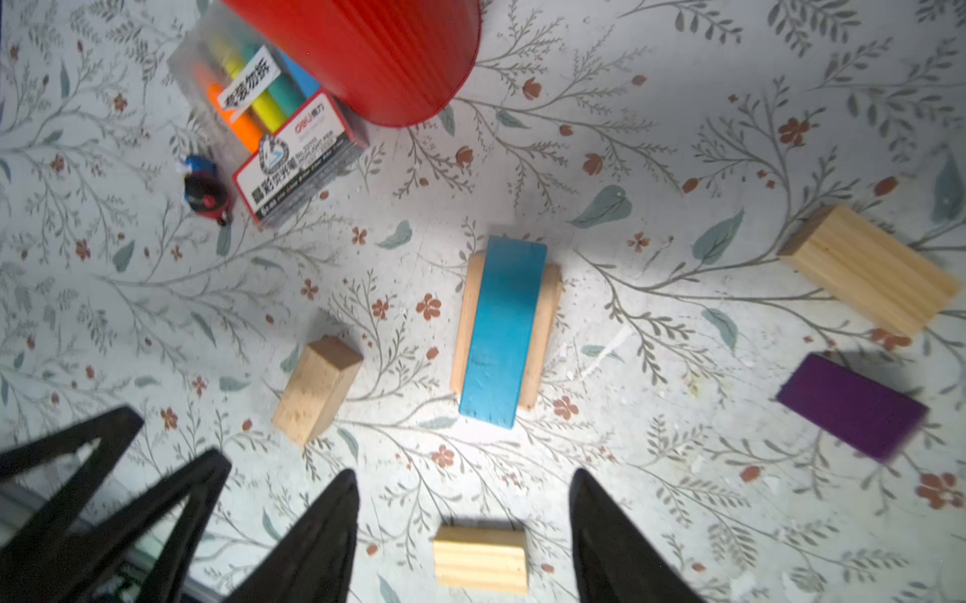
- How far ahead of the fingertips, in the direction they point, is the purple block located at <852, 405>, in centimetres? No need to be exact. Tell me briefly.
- About 6 centimeters along the axis.
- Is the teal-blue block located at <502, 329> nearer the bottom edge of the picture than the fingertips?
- No.
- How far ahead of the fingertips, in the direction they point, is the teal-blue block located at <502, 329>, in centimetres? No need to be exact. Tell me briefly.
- About 8 centimeters along the axis.
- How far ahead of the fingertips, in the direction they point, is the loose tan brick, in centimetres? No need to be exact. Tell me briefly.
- About 11 centimeters along the axis.
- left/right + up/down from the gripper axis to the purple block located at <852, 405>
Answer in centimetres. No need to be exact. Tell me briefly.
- It's 18 centimeters to the right and 3 centimeters down.
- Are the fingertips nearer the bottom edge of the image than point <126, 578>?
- No.
